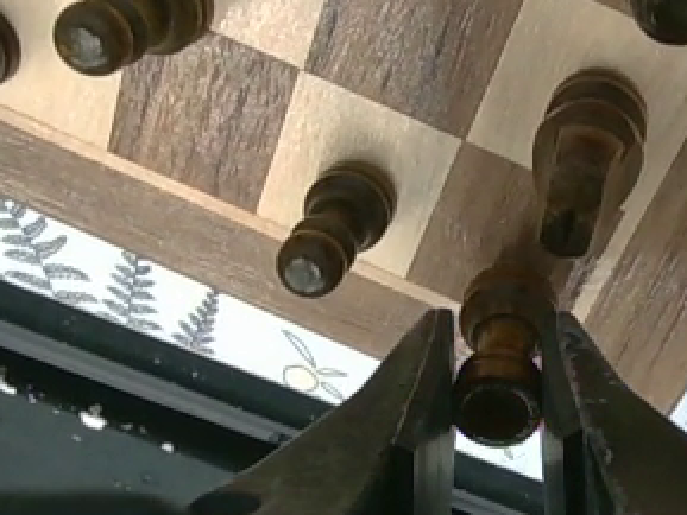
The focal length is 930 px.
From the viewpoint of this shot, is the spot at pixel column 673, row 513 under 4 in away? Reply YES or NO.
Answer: YES
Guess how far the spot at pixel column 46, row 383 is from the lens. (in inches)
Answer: Approximately 10.1 in.
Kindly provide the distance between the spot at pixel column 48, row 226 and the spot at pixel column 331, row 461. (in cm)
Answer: Approximately 15.5 cm.
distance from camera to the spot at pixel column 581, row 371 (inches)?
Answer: 4.5 in.
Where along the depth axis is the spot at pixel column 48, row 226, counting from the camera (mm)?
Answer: I'd estimate 228 mm.
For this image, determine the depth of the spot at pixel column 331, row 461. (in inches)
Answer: Around 3.5 in.
